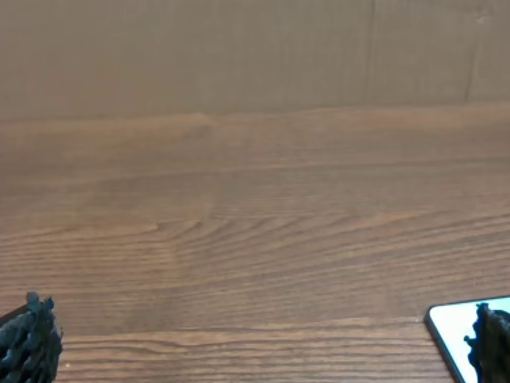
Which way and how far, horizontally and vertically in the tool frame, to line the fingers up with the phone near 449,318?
12.1 centimetres to the right, then 14.5 centimetres down.
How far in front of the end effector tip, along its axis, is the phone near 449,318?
14.9 centimetres.
